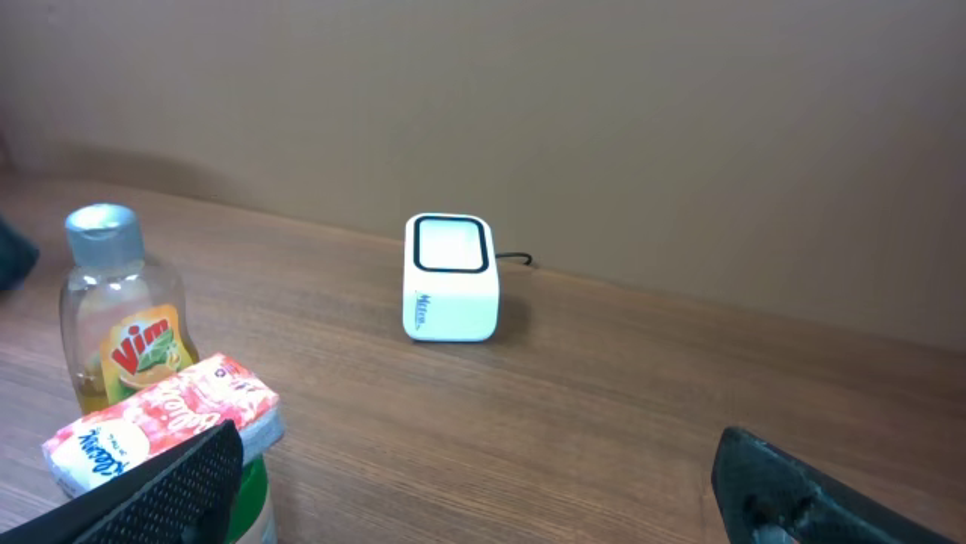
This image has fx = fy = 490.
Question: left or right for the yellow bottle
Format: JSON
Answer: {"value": "left"}

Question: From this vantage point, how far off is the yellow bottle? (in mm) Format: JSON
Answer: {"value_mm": 267}

